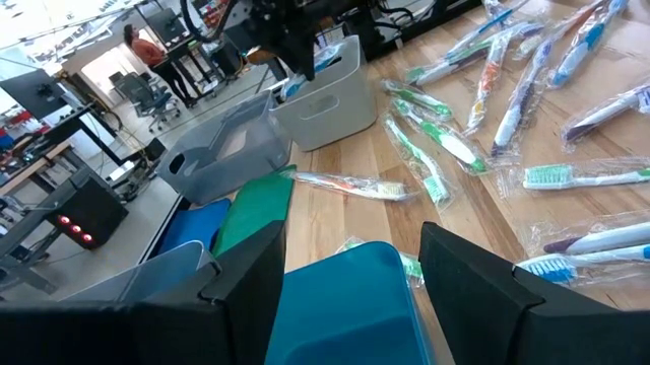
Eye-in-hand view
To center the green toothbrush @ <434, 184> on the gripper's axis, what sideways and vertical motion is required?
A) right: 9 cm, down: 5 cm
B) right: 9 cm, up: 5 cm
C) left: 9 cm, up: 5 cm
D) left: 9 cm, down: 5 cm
A
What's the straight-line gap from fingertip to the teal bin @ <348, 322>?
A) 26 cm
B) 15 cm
B
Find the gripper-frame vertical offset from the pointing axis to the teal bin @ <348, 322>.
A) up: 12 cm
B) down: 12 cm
B
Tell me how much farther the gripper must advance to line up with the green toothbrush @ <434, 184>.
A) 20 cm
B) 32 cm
A
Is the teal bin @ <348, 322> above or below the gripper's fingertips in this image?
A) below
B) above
A
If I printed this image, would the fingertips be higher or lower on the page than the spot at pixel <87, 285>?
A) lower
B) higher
B
